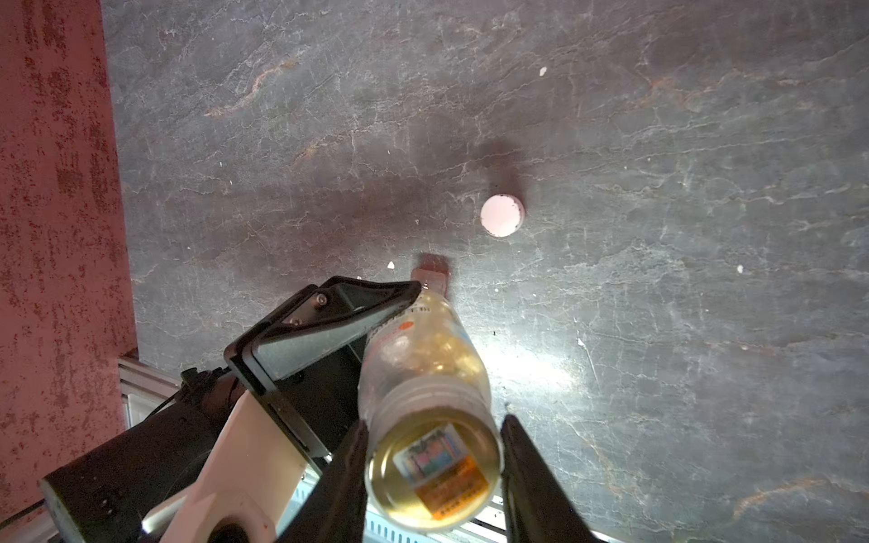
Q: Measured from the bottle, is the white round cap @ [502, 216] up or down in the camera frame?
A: Up.
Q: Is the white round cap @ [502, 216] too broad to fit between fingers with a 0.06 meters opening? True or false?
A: False.
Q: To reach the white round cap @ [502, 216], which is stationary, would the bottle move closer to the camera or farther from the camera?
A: Farther.
